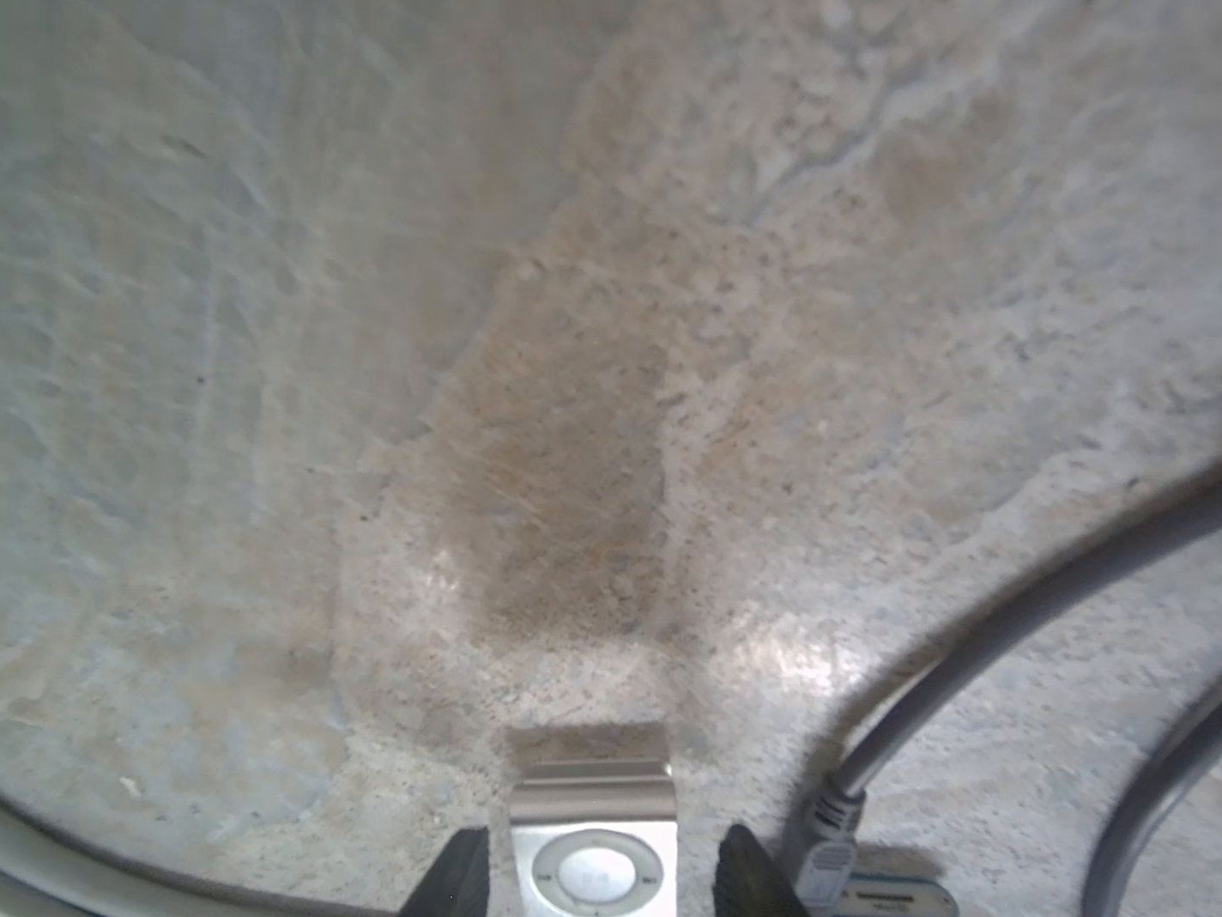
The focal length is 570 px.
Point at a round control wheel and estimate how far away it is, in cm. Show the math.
Position in the image: (595, 871)
Edges: (532, 873), (661, 873)
Size in pixels = 661 - 532 = 129 px
Actual size ≈ 2.3 cm
Depth = focal length · actual size / size in pixels = 570 · 2.3 / 129 = 10.2 cm
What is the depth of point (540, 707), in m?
0.10
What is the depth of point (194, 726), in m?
0.10
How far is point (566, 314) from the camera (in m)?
0.07
